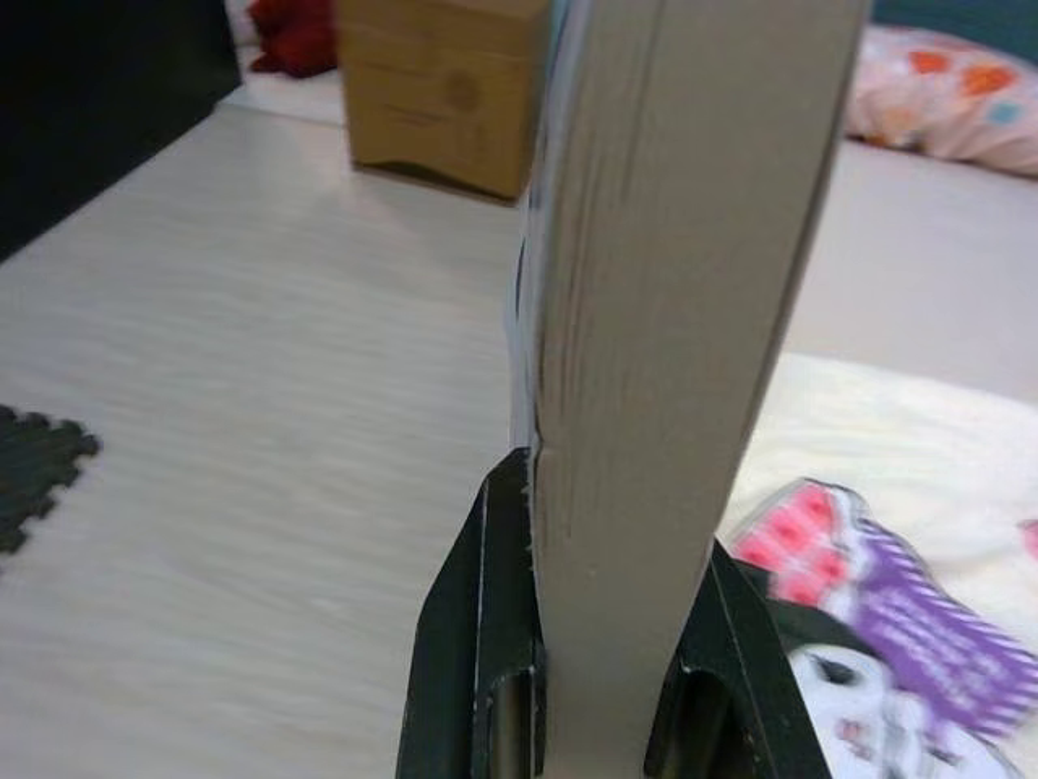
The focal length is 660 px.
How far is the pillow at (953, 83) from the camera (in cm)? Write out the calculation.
True size: about 16.8 cm
Opposite edges: (939, 156), (963, 40)
Apparent size = sqrt((963 - 939)^2 + (156 - 40)^2) = 118 px
Depth = focal length * true size / apparent size = 660 * 16.8 / 118 = 94.0 cm
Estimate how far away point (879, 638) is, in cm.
38.2
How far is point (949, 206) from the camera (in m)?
0.833
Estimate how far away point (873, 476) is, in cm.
42.5
